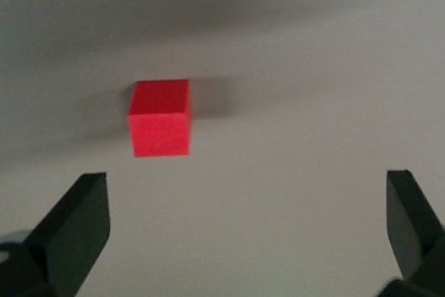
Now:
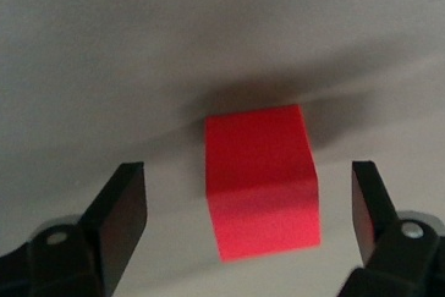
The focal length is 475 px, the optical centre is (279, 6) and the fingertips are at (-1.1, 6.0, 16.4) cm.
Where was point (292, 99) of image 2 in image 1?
[186, 76]
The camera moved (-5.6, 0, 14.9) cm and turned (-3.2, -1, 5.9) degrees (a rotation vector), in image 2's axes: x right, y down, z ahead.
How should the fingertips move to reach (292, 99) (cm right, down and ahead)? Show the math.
In image 1: (186, 76)
Lens distortion: small
Without the rotation = (186, 76) rotated by (3.2, 1, -5.9) degrees = (201, 58)
Shift in x = 201 - 292 = -91 px
Pixels from centre = 201 - 279 = -78 px
Depth = (focal length * move right - pixels from centre * move ahead) / shift = (475 * (-5.6) - (-78) * 14.9) / (-91) = (-2660 - (-1162.2)) / (-91) = -1497.8 / (-91) = 16.5 cm
Right of the camera = (x - centre x) * depth / focal length = (292 - 279) * 16.5 / 475 = 0.5 cm
Down from the camera = (y - centre y) * depth / focal length = (99 - 6) * 16.5 / 475 = 3.2 cm
Offset = (right, down, depth) - fingertips = (0.5, 3.2, 16.5) - (-1.1, 6.0, 16.4) = (1.6, -2.8, 0.1) cm
Between the fingers? no
